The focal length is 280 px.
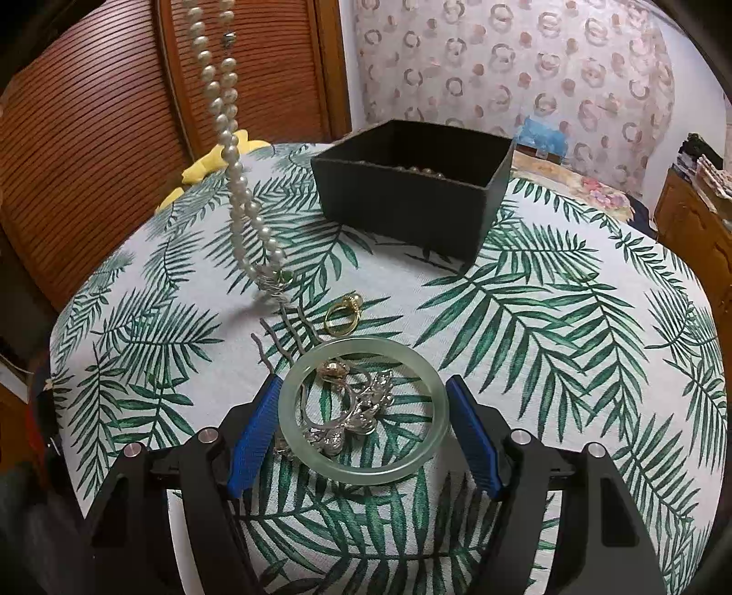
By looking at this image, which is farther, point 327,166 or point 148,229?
point 148,229

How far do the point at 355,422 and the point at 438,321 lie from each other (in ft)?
0.240

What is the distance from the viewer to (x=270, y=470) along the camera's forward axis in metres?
0.109

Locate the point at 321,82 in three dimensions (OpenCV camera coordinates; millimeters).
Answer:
(-201, -1071, 1008)

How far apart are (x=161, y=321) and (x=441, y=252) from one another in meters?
0.215

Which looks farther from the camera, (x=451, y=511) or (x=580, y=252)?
(x=580, y=252)

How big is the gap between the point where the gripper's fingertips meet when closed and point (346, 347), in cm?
2.1

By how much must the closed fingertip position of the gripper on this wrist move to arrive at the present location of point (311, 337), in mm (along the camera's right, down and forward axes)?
(-30, -21, 26)

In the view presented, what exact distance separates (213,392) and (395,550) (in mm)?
122

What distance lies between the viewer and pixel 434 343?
0.144 metres

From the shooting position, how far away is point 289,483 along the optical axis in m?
0.105

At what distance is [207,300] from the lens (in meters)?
0.184

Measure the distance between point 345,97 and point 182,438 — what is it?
96.88 inches

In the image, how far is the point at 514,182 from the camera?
0.814 ft

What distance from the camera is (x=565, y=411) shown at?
10.8 centimetres

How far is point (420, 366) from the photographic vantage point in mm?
128

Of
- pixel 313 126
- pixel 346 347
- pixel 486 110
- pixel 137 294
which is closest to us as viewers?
pixel 346 347

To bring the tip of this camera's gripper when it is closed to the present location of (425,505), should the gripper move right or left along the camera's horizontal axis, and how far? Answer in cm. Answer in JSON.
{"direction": "right", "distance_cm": 2.4}

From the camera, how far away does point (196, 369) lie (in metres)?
0.148

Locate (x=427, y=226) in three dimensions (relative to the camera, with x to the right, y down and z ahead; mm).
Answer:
(41, -54, 175)

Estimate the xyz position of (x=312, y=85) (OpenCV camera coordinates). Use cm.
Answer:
(-23.9, -102.5, 97.8)

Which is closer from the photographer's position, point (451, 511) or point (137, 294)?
point (451, 511)

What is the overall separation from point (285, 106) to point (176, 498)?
129.3cm

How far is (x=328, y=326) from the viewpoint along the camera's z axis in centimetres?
15.8

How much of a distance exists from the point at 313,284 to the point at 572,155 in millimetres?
2057

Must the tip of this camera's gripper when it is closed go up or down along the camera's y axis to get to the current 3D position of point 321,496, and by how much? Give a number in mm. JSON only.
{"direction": "down", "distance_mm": 44}

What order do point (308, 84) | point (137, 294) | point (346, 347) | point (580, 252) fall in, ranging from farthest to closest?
point (308, 84)
point (137, 294)
point (580, 252)
point (346, 347)
